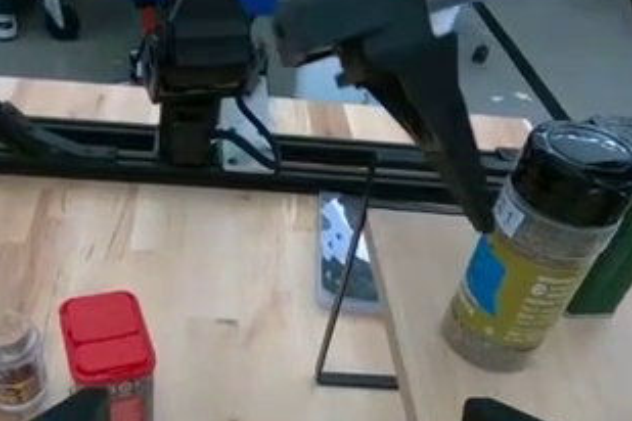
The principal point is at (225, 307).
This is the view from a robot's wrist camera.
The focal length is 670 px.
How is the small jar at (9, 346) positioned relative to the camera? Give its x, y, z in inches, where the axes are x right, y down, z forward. (-5.2, 0.9, 15.8)
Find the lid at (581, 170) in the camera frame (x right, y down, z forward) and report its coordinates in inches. (5.0, -2.0, 9.3)
